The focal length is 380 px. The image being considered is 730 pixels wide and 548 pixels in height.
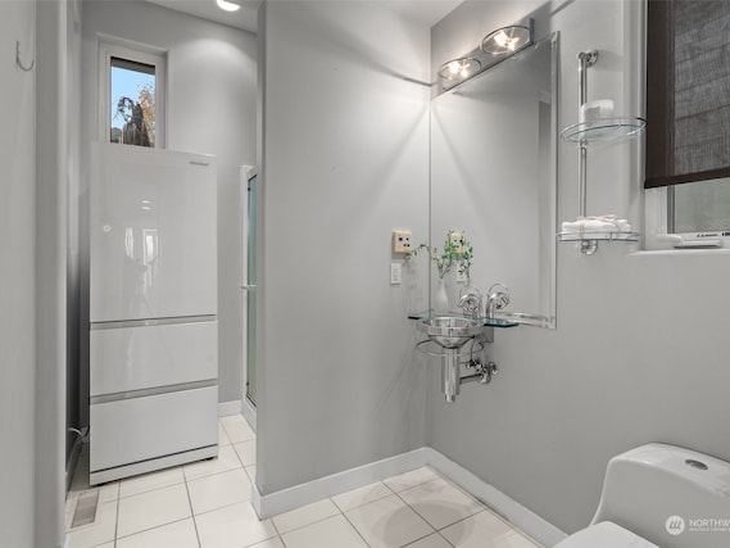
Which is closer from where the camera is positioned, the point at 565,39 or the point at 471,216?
the point at 565,39

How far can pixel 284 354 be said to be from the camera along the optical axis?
1958 millimetres

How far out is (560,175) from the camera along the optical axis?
1.71 metres

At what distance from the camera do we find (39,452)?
137 centimetres

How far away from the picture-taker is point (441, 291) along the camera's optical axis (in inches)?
86.8

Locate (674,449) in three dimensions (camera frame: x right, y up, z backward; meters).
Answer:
(1.04, -0.59, -1.32)

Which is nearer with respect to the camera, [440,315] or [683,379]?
[683,379]

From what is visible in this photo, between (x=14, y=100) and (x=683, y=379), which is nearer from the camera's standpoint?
(x=14, y=100)

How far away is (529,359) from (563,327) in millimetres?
244

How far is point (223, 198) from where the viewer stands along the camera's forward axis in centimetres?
306

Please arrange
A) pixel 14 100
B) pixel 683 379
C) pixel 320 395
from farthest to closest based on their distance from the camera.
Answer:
pixel 320 395
pixel 683 379
pixel 14 100

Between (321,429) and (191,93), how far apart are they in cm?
265

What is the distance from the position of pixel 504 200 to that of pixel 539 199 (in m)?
0.20

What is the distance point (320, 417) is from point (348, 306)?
629 millimetres

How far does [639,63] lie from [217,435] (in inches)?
114

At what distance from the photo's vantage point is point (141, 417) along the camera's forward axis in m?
2.22

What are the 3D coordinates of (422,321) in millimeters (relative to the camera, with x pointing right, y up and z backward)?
(309, -257, -2069)

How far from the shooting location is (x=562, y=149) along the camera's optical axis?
5.56 ft

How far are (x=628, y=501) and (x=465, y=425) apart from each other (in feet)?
3.31

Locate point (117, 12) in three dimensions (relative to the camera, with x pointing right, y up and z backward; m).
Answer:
(-1.76, 1.86, -2.62)

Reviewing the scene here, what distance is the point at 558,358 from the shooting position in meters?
1.72

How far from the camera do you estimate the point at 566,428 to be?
1.68m

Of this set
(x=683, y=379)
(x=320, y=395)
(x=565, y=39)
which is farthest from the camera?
(x=320, y=395)
